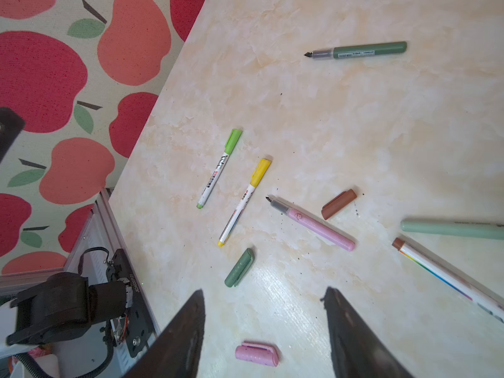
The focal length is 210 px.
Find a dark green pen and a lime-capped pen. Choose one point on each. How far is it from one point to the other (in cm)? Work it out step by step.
Dark green pen: at (392, 48), depth ≈ 23.3 cm
Lime-capped pen: at (235, 134), depth ≈ 34.1 cm
Gap across the image ≈ 20.1 cm
Depth gap = 34.1 − 23.3 = 10.8 cm
Distance = √(gap across the image² + depth gap²) = √(20.1² + 10.8²) = 22.8 cm
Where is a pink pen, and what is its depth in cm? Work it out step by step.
Position in the image: (311, 223)
Opposite edges: (266, 198), (353, 248)
Size in the image = √((353 − 266)² + (248 − 198)²) = 100 px
True size ≈ 12.0 cm
Distance from the camera = focal length × true size / size in the image = 210 × 12.0 / 100 = 25.2 cm
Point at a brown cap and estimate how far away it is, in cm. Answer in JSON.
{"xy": [346, 197], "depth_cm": 23.0}
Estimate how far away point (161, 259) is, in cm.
39.8
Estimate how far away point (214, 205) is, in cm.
34.8
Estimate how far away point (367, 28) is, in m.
0.26
